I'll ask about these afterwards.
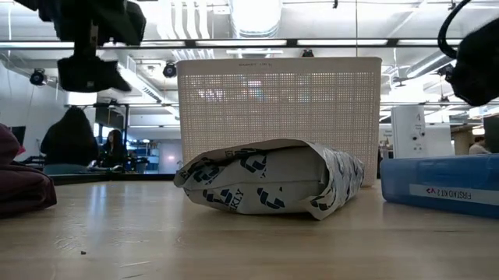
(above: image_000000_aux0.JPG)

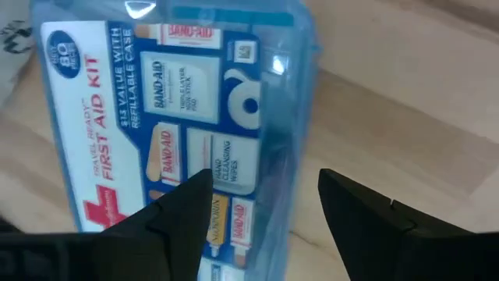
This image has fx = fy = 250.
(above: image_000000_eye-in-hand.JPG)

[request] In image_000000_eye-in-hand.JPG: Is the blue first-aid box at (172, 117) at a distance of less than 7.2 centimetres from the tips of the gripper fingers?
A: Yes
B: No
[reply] A
